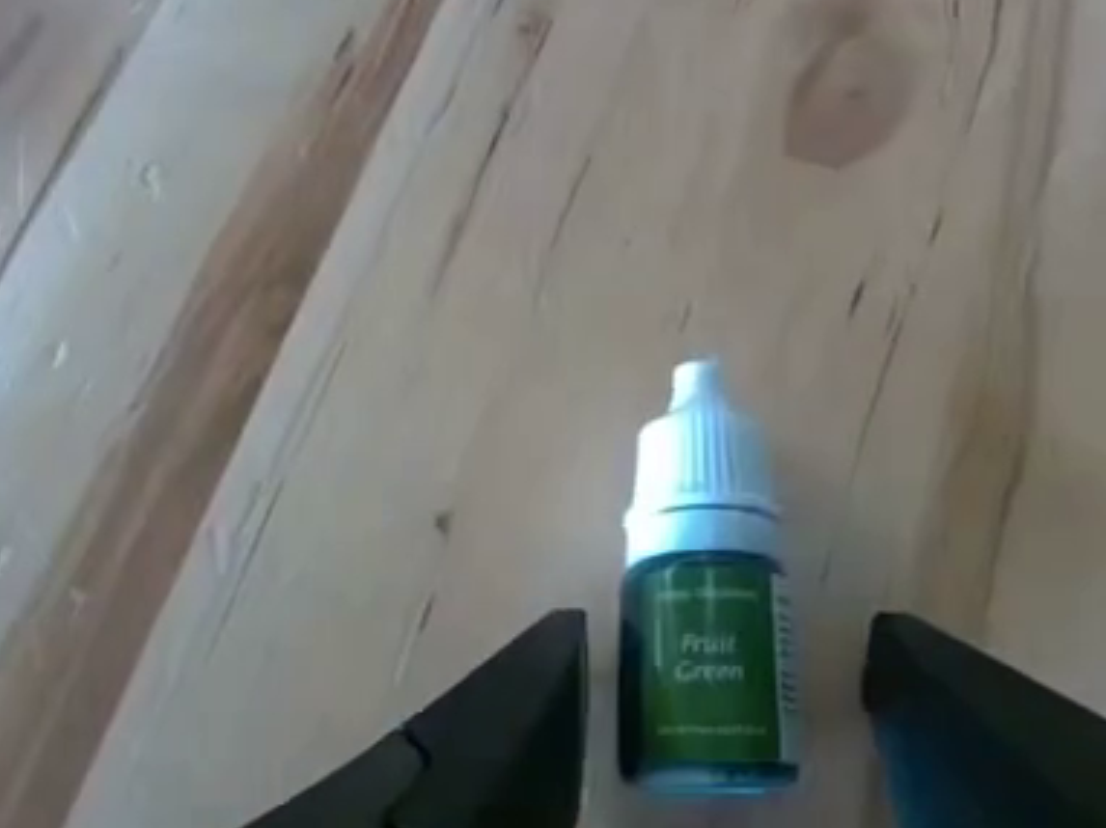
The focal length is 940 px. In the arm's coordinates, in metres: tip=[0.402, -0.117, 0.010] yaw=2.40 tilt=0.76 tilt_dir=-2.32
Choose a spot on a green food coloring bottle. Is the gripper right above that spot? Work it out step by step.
Green food coloring bottle: at (713, 635)
Where the gripper would land: (747, 663)
Error right in the picture ≈ -0.004 m
Error up in the picture ≈ -0.001 m
Picture right, in the arm's axes = (cos(yaw), sin(yaw)) = (cos(2.40), sin(2.40)) = (-0.737, 0.675)
Picture up, in the arm's axes = (-sin(yaw), cos(yaw)) = (-0.675, -0.737)
Move = error right × picture right + error up × picture up = -0.004 × (-0.737, 0.675) + (-0.001) × (-0.675, -0.737) = (0.004, -0.002) m
New position = tip + move = (0.402, -0.117) + (0.004, -0.002) = (0.406, -0.119) m
Length of the move = √(0.004² + (-0.002)²) = 0.004 m
Lined up (within 0.02 m)? 0.004 < 0.02, so yes
